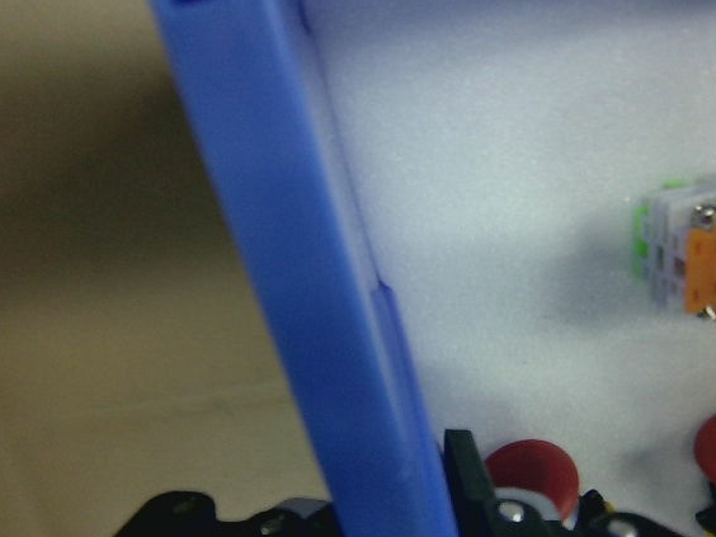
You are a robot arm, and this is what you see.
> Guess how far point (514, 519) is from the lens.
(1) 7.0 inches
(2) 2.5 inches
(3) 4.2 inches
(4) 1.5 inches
(3) 4.2 inches
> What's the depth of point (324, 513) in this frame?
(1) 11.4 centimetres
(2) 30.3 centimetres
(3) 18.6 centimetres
(1) 11.4 centimetres
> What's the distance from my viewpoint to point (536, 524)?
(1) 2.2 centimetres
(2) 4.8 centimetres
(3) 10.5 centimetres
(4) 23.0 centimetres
(3) 10.5 centimetres
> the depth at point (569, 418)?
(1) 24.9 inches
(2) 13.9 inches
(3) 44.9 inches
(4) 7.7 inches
(4) 7.7 inches
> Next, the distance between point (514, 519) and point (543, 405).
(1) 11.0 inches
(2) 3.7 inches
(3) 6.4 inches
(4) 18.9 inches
(2) 3.7 inches
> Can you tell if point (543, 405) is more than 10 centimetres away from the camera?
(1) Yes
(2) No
(1) Yes
